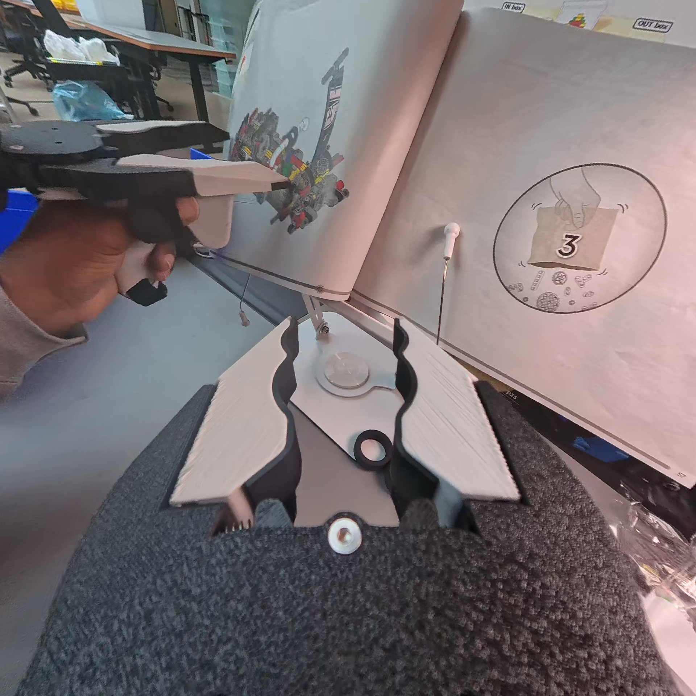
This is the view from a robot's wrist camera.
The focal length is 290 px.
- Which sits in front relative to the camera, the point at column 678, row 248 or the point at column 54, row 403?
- The point at column 678, row 248
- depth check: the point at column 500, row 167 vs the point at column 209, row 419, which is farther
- The point at column 500, row 167
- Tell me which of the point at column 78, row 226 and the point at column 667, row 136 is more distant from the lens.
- The point at column 78, row 226
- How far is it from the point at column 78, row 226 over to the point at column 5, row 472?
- 259mm
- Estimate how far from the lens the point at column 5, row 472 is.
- 274mm
